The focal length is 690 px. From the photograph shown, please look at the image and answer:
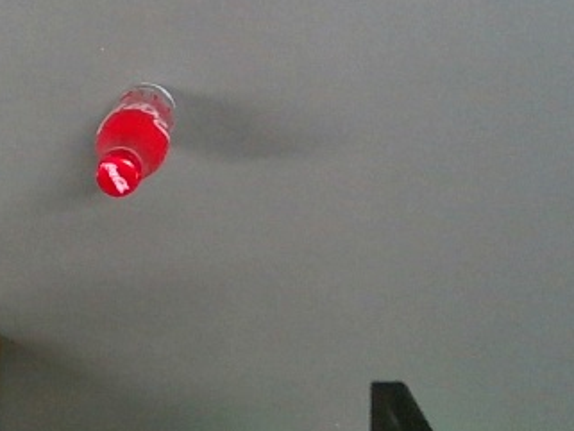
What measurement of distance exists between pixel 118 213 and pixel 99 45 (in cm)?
15.2

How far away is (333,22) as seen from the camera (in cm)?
58.1

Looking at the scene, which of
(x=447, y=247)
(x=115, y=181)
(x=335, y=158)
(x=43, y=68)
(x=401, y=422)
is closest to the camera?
(x=401, y=422)

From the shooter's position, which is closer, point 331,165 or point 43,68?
point 43,68

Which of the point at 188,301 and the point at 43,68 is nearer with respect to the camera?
the point at 43,68

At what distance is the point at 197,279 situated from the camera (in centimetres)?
64.7

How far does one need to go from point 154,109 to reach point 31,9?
0.473 feet

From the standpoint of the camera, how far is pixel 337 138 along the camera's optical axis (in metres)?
0.617

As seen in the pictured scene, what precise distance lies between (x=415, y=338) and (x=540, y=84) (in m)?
0.264

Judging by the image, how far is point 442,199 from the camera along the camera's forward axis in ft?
2.135

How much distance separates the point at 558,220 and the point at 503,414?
20.9 centimetres

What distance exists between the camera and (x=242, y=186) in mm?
621

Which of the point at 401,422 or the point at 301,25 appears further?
the point at 301,25

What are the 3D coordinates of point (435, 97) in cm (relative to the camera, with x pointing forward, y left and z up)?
(61.6, -12.8, 10.4)

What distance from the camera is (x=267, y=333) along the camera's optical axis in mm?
675

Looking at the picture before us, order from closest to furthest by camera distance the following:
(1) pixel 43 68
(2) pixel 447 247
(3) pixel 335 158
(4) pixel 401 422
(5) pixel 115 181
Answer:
(4) pixel 401 422 → (5) pixel 115 181 → (1) pixel 43 68 → (3) pixel 335 158 → (2) pixel 447 247

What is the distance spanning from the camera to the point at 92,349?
65.7 cm

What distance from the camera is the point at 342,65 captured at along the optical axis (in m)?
0.595

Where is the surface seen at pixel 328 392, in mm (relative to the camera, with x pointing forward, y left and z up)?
(707, -38, -174)

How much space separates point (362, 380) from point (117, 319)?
24.8 centimetres

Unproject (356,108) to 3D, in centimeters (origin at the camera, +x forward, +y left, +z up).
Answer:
(61.0, -6.0, 9.5)

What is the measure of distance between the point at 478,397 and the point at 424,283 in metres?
0.143

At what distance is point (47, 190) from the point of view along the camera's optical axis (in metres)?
0.597
